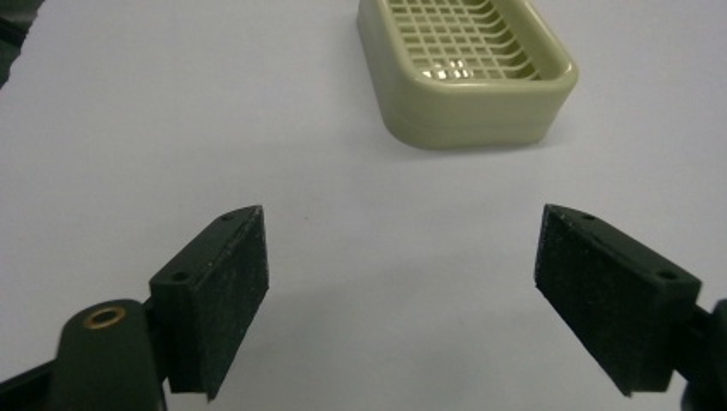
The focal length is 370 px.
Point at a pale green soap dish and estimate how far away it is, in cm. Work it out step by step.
Position in the image: (474, 69)
Edge pixels: (371, 74), (576, 74)
Apparent size = 576 - 371 = 205 px
Real size ≈ 9.5 cm
Depth = focal length · real size / apparent size = 370 · 9.5 / 205 = 17.1 cm
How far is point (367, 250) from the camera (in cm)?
14.3
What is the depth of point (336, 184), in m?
0.159
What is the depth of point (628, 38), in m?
0.250
